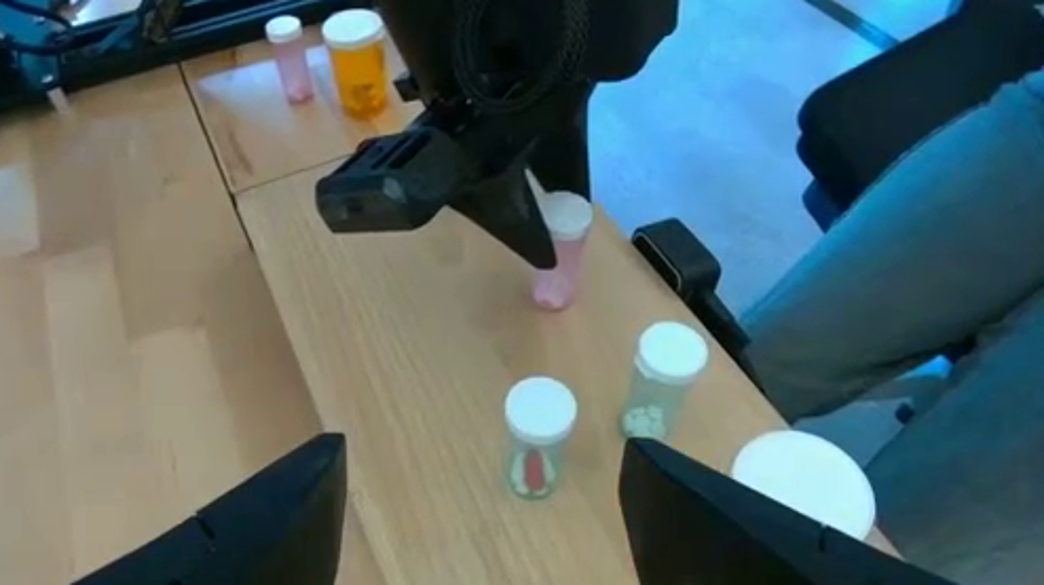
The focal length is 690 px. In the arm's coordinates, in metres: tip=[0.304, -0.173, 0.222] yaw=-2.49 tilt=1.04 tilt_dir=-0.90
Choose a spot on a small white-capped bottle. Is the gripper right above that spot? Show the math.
Small white-capped bottle: pixel (668, 355)
Going straight down, the gripper lands: below the image
Offset right in the image ~ 0.080 m
Offset up in the image ~ 0.115 m
Image right, in the arm's axes = (cos(yaw), sin(yaw)) = (cos(-2.49), sin(-2.49)) = (-0.795, -0.606)
Image up, in the arm's axes = (-sin(yaw), cos(yaw)) = (0.606, -0.795)
Move = offset right * image right + offset up * image up = 0.080 * (-0.795, -0.606) + 0.115 * (0.606, -0.795) = (0.006, -0.140) m
Goal = tip + move = (0.304, -0.173) + (0.006, -0.140) = (0.310, -0.313) m
Distance to move = sqrt(0.006**2 + (-0.140)**2) = 0.140 m
Lined up (within 0.02 m)? 0.140 >= 0.02, so no
